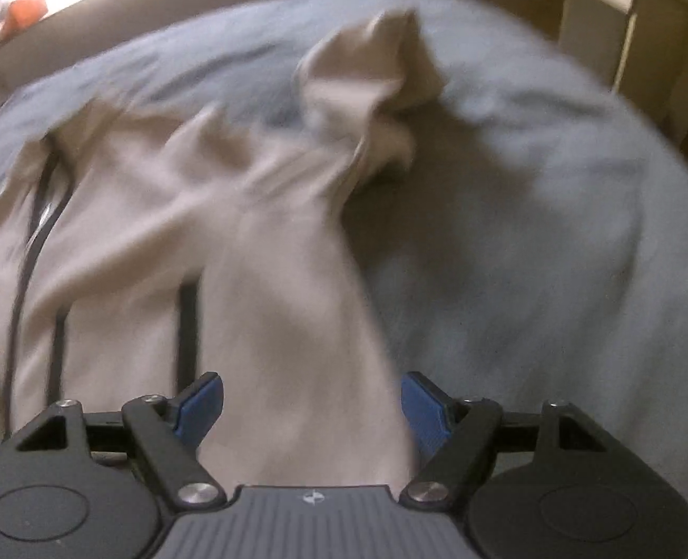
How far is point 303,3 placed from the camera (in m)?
0.66

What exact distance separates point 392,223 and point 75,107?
0.58 m

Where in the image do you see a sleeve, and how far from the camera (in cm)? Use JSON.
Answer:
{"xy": [342, 154], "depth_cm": 28.0}

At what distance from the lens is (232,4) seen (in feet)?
3.88

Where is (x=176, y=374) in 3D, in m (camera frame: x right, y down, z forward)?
(-0.097, 0.056, 0.208)

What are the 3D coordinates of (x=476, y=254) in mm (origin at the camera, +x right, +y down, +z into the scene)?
(89, -17, 253)

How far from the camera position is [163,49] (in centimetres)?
59.1

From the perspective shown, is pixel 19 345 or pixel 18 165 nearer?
pixel 19 345

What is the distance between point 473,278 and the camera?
0.791 ft

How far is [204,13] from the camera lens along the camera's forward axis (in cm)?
118.5

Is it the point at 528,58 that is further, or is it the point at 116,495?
the point at 528,58

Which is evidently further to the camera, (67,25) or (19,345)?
(67,25)

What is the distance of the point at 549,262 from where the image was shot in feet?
0.81

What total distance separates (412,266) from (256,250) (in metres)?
0.10

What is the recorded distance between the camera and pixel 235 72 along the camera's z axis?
456 mm

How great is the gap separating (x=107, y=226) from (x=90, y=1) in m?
1.52

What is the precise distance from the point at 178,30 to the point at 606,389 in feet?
3.04

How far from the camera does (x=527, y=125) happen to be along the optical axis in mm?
353
